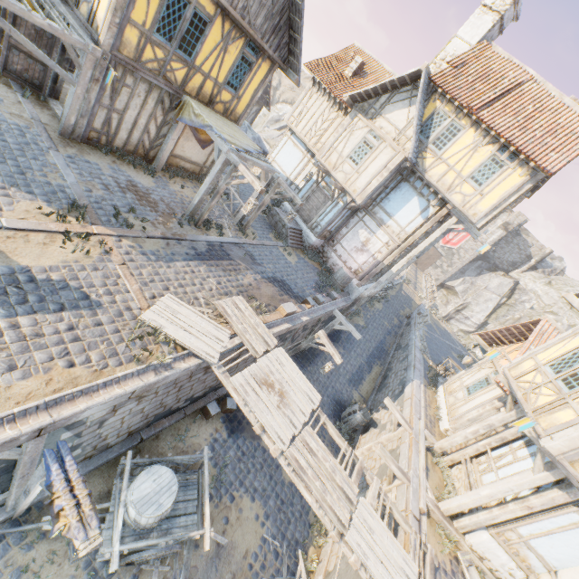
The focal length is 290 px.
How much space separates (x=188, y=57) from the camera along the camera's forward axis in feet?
31.6

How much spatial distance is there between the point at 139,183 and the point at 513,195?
15181mm

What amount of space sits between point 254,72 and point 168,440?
13545mm

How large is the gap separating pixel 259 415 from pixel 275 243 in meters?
9.61

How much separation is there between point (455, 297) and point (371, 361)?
3337 cm

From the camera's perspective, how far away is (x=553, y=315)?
1516 inches

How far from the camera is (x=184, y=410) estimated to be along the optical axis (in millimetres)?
9062

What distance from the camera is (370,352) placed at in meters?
19.9

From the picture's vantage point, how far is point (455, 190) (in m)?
13.5

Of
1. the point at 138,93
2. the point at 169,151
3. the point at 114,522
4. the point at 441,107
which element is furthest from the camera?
the point at 441,107

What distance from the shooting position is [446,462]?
11117mm

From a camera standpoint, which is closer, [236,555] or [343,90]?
[236,555]

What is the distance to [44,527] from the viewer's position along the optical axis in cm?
571

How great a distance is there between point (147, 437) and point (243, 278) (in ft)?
18.9

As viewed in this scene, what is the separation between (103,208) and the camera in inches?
328

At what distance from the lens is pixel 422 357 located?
18125mm

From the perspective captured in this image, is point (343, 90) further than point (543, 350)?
Yes

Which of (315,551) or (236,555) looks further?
(315,551)

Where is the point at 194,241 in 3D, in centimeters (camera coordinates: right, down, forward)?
(-338, -171, 1024)

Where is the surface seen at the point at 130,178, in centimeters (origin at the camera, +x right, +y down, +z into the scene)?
(-561, -392, 1023)

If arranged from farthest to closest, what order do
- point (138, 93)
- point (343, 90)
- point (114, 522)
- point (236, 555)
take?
1. point (343, 90)
2. point (138, 93)
3. point (236, 555)
4. point (114, 522)

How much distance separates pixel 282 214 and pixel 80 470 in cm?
1364

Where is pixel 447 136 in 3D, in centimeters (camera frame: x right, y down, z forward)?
(732, -711, 1342)
